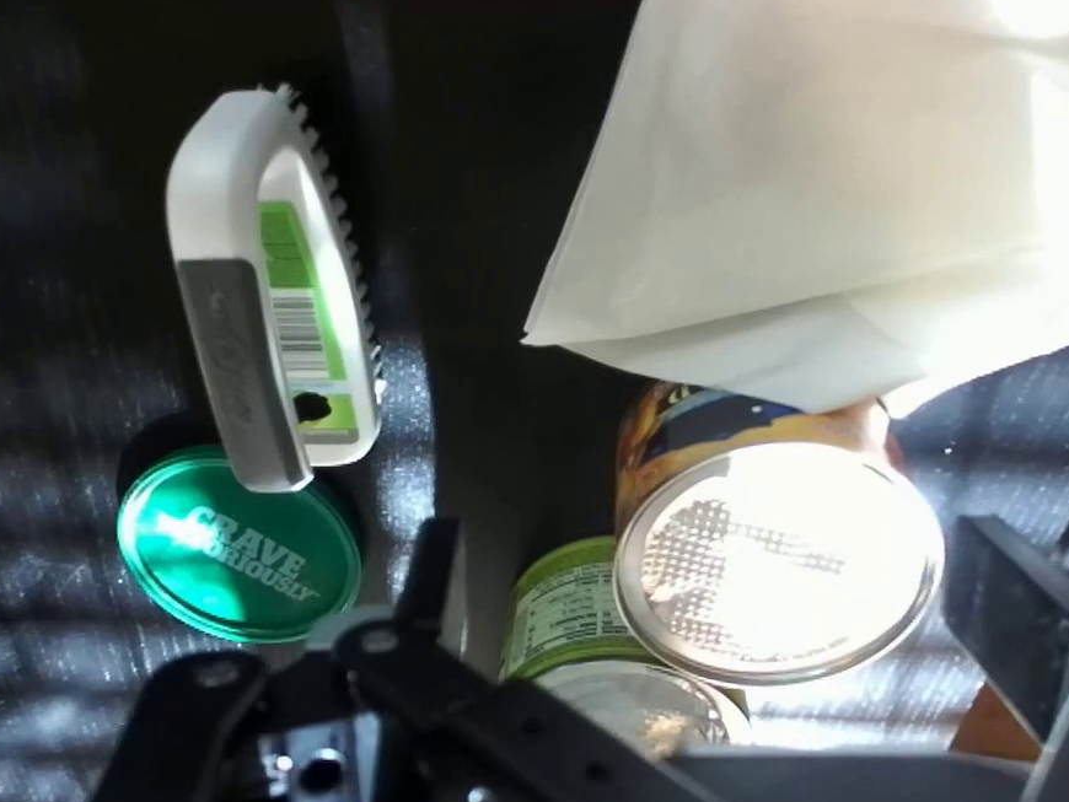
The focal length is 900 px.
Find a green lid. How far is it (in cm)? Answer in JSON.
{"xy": [245, 560], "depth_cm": 32.9}
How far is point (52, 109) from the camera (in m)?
0.251
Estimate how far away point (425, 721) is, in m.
0.094
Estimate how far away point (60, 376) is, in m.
0.297
